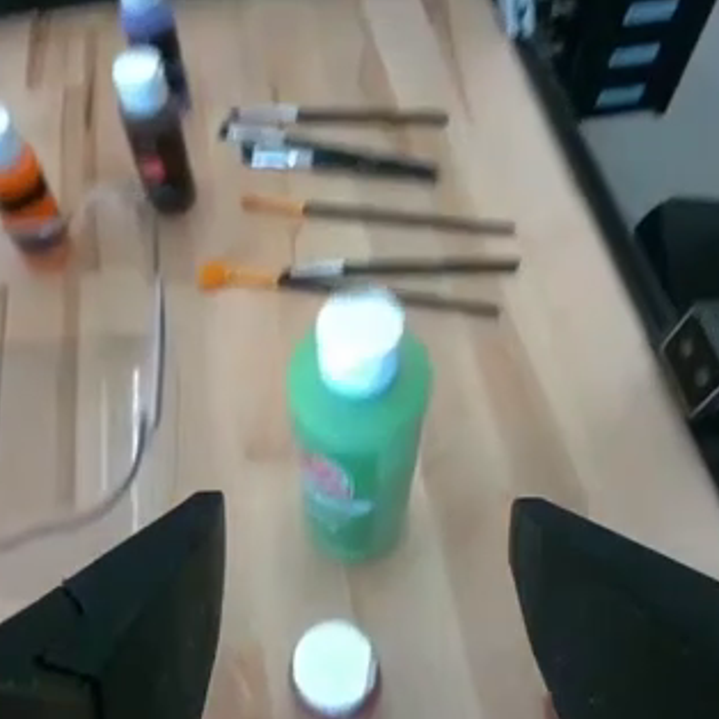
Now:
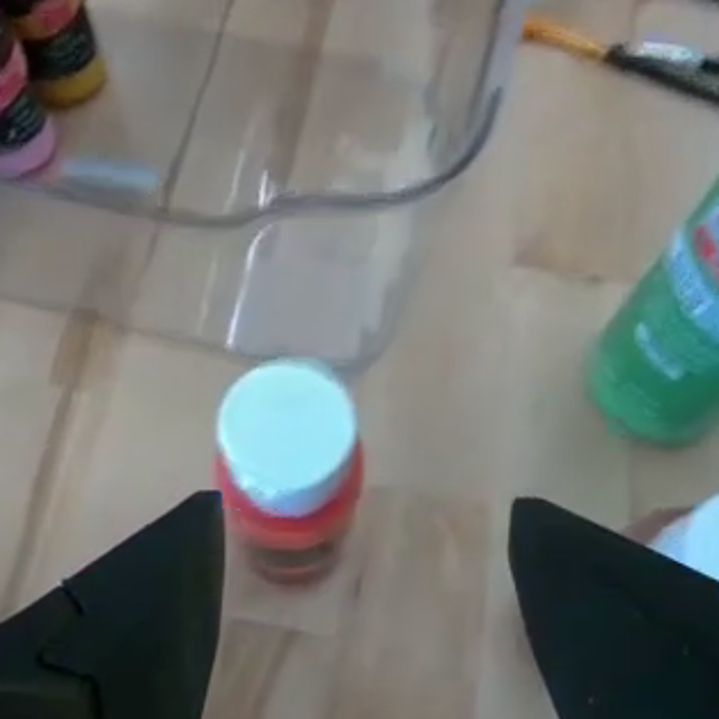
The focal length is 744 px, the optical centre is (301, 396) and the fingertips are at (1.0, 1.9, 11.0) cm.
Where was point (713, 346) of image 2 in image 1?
[337, 514]
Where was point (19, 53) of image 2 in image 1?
out of view
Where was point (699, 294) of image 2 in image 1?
[314, 490]
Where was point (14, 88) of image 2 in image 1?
out of view
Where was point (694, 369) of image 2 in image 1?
[341, 525]
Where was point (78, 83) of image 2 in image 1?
out of view
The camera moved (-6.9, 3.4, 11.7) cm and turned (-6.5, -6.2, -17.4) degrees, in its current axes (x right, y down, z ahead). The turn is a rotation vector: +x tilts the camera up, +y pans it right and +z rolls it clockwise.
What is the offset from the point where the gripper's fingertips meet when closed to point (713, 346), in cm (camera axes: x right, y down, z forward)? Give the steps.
Match in image 1: (337, 514)
Lens distortion: small
Corrected for the turn = (337, 514) rotated by (6.5, 6.2, 17.4) degrees = (392, 448)
Disparity in x = 392 − 713 = -321 px
Pixels from centre = 392 − 301 = 91 px
Depth = (focal length × move right − pixels from centre × move ahead) ÷ disparity = (744 × (-6.9) − 91 × 11.7) ÷ (-321) = (-5133.6 − 1064.7) ÷ (-321) = -6198.3 ÷ (-321) = 19.3 cm
Right of the camera = (x − centre x) × depth ÷ focal length = (713 − 301) × 19.3 ÷ 744 = 10.7 cm
Down from the camera = (y − centre y) × depth ÷ focal length = (346 − 396) × 19.3 ÷ 744 = -1.3 cm
From the fingertips = (right, down, depth) − fingertips = (10.7, -1.3, 19.3) − (1.0, 1.9, 11.0) = (9.7, -3.2, 8.3) cm
If I closed now, would that point be between the fingertips? no
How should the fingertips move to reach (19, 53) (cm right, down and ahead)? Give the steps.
Match in image 1: out of view, so can't triangulate
Depth ≈ 25.5 cm
Right of the camera ≈ -9.8 cm
Down from the camera ≈ -11.9 cm
From the fingertips = (right, down, depth) − fingertips = (-9.8, -11.9, 25.5) − (1.0, 1.9, 11.0) = (-10.8, -13.8, 14.5) cm
If I closed now, would that point be between the fingertips? no
